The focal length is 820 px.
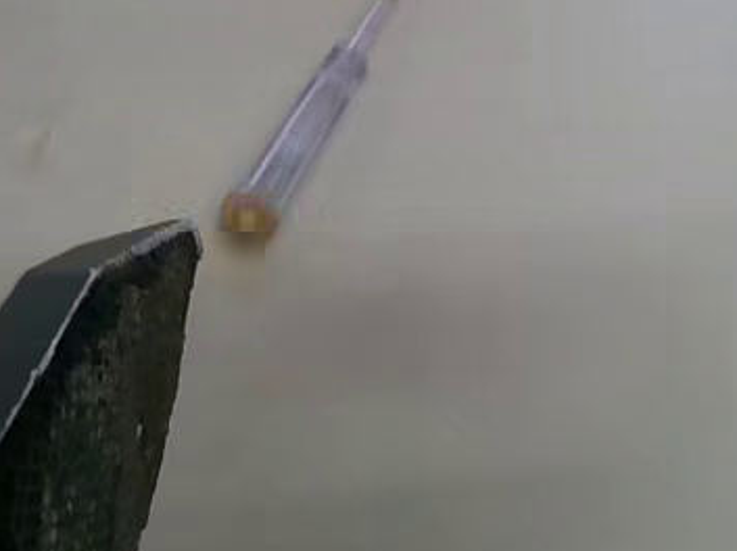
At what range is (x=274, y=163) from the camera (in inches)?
7.73

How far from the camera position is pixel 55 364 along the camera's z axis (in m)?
0.066

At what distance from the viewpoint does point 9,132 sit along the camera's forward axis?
0.667 feet

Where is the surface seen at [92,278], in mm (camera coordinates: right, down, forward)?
(-25, 0, 74)

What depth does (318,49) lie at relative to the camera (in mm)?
223

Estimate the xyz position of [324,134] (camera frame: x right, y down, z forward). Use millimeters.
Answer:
(-11, -36, 203)

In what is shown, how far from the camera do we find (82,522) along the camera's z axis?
70 mm

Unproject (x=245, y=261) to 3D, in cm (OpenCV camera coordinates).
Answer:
(-2.6, -0.3, 17.5)

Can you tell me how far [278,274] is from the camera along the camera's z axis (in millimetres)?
171

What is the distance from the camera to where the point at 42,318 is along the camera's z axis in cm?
6.9

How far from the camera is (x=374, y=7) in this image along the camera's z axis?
0.772 ft

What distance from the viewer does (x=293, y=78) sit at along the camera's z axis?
0.216 meters
